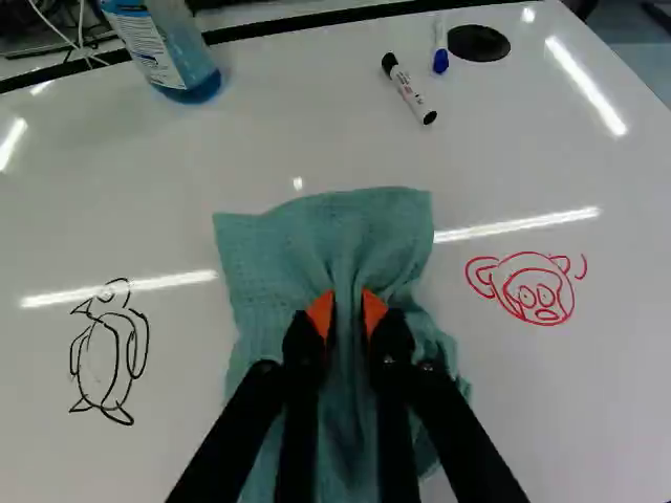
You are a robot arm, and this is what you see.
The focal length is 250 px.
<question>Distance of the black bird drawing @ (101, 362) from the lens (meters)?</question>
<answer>0.200 m</answer>
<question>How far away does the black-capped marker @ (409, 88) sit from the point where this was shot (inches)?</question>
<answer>11.3 in</answer>
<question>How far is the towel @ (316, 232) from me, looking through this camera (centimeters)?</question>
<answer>20.8 cm</answer>
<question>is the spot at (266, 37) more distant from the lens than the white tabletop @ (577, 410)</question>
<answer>Yes</answer>
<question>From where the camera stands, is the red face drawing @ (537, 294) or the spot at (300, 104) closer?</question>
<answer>The red face drawing @ (537, 294)</answer>
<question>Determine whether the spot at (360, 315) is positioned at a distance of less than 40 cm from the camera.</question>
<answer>Yes</answer>
